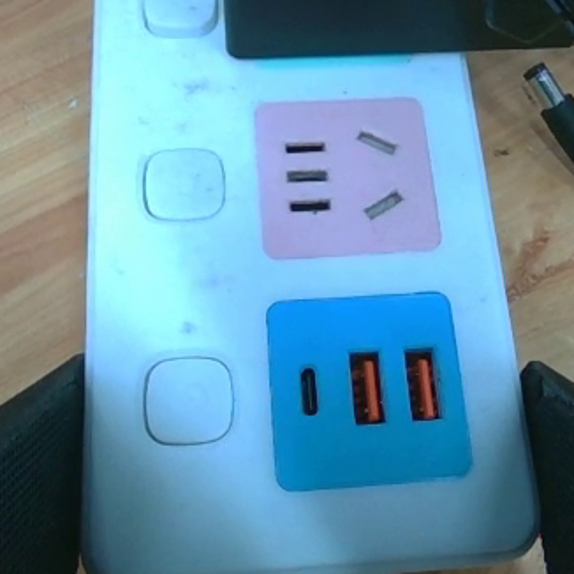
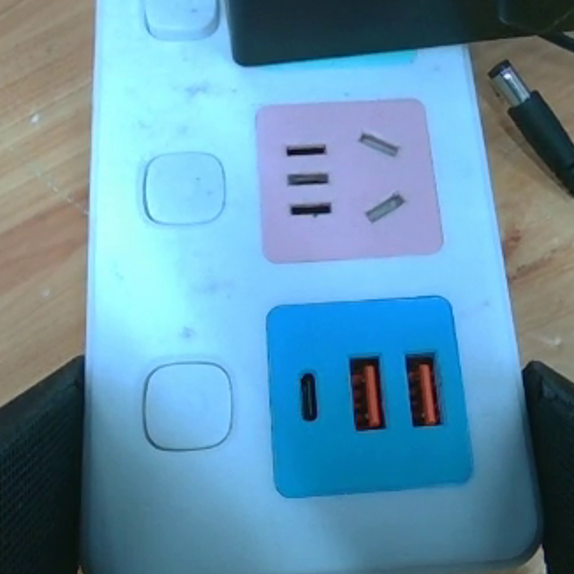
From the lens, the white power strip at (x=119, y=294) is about 137 millimeters away.
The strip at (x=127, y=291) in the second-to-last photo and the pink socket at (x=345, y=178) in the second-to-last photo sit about 46 millimeters from each other.
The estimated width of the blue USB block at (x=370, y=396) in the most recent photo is 34 millimeters.
